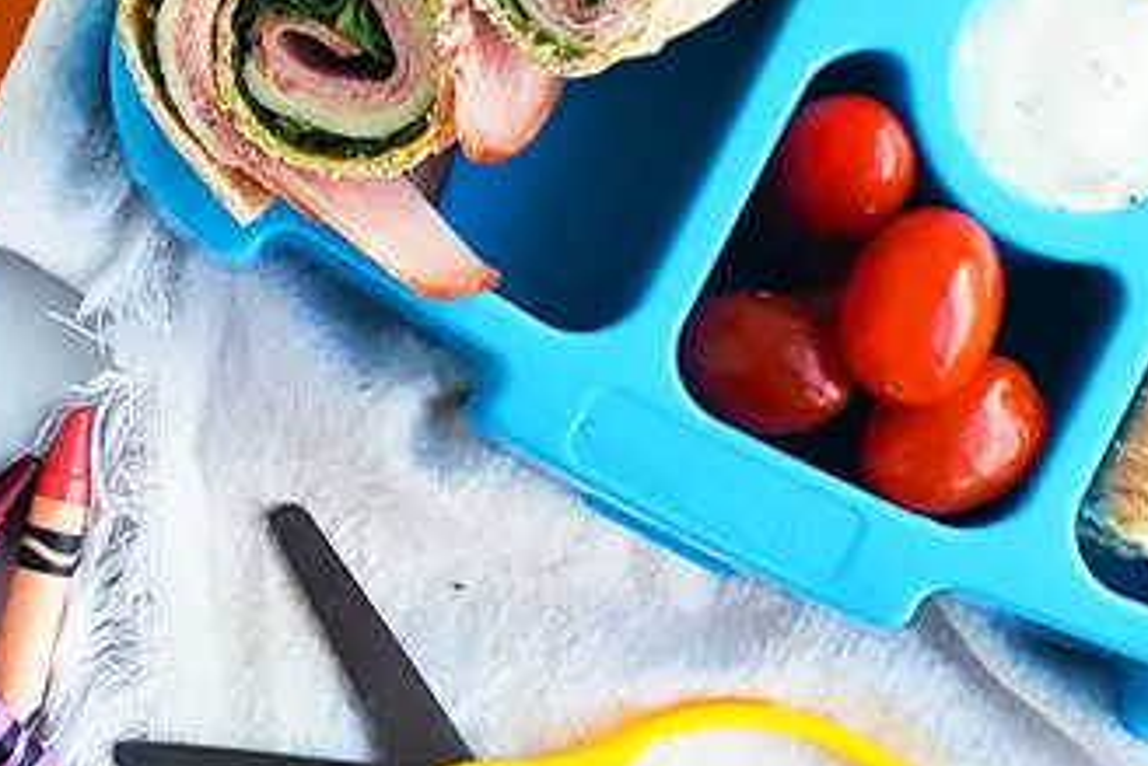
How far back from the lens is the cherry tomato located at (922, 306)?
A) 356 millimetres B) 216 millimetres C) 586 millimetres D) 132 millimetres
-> C
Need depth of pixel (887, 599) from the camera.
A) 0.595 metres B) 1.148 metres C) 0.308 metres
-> A
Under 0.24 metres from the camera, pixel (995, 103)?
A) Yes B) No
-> B
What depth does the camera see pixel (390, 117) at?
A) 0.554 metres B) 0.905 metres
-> A
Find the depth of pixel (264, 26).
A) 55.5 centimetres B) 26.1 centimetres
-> A
